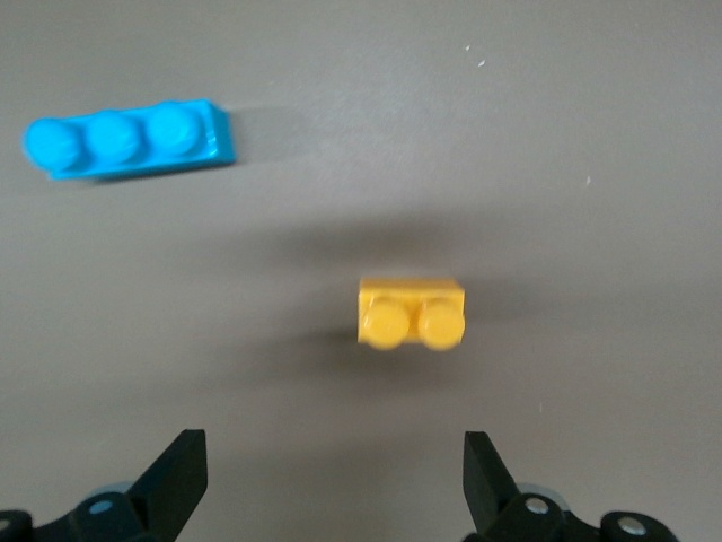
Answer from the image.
<question>Held up as a printed transparency and seen from its printed side, which side of the yellow block at 411,312 would the blue brick at 125,137 be on, right or left?</question>
<answer>Left.</answer>
<question>After rotating this photo by 180 degrees, is the blue brick at 125,137 to the right or left of the yellow block at 411,312?</question>
<answer>Right.</answer>
